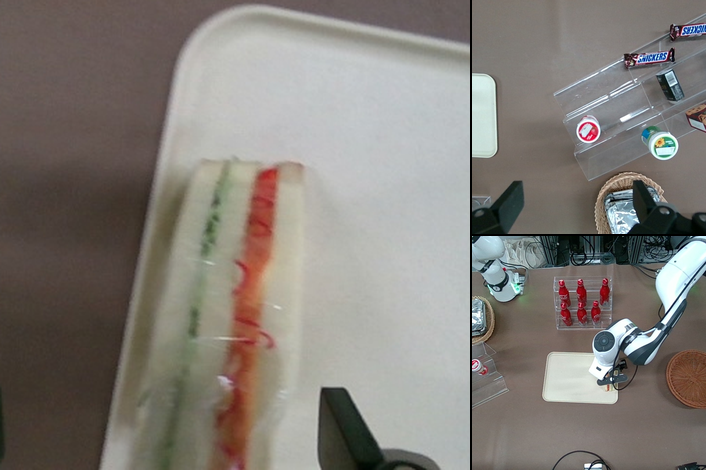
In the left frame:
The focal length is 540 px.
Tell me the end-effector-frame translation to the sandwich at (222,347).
0.018 m to the right, 0.007 m up, 0.020 m forward
